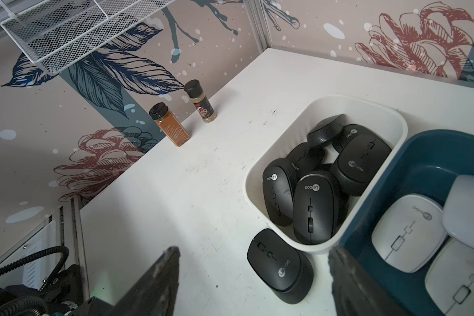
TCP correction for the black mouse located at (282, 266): right: 34 millimeters, then down: 171 millimeters
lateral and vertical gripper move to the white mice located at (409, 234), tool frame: right: 181 millimeters, then down: 116 millimeters
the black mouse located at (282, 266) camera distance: 268 millimeters
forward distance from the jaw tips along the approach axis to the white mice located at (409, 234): 110 millimeters
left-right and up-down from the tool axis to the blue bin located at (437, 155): right: 253 millimeters, then down: 60 millimeters
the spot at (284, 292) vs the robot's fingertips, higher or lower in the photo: lower
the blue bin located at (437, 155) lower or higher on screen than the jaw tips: higher
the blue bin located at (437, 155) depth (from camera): 287 millimeters
